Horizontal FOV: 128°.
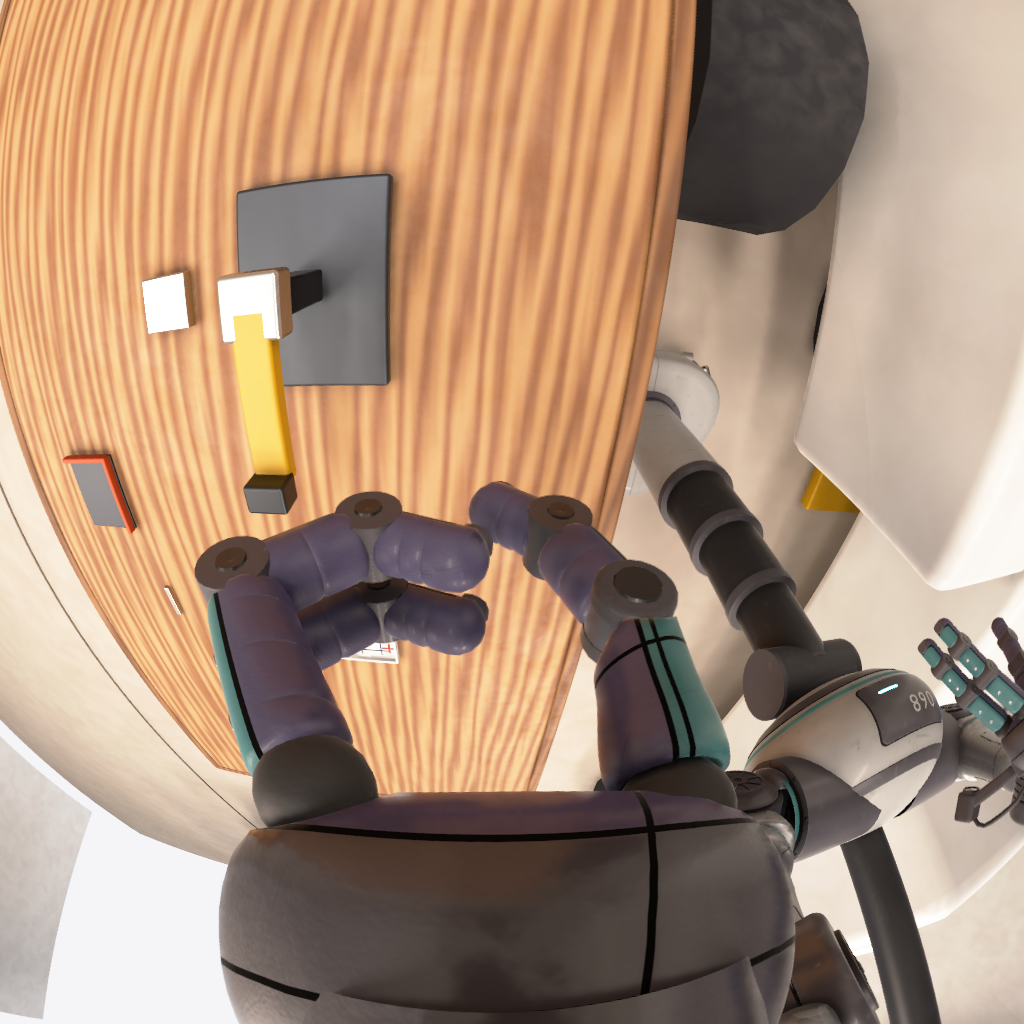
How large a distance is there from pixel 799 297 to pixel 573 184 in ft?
4.064

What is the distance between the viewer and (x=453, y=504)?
19.99 inches

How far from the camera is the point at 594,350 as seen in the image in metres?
0.416

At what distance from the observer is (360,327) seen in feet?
1.237

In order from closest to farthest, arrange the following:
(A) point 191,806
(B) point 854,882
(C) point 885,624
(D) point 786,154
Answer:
(B) point 854,882 < (D) point 786,154 < (C) point 885,624 < (A) point 191,806

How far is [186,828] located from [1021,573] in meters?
8.910

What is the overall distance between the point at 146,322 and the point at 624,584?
1.803 ft

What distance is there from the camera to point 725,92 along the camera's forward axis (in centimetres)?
39.1

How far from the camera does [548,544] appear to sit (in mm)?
79

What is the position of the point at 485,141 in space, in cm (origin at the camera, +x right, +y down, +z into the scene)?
(-2.3, -31.6, 30.0)

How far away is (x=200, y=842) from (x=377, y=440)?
364.24 inches

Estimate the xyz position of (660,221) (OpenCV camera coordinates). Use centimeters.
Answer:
(13.5, -26.5, 34.4)

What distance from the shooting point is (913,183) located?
1.432 ft

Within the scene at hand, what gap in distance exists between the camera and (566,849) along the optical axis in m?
0.027

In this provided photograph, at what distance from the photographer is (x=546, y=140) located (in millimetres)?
301

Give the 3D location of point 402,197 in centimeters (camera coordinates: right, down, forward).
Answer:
(-9.5, -27.4, 32.5)

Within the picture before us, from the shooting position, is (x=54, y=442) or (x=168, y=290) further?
(x=54, y=442)

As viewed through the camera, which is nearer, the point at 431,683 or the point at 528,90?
the point at 528,90

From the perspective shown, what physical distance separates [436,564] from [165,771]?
209.17 inches

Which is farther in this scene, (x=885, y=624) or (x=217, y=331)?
(x=885, y=624)

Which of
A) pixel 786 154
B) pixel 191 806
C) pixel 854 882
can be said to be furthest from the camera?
pixel 191 806

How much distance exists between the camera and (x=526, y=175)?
32.0 centimetres

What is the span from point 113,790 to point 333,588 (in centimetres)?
833.9
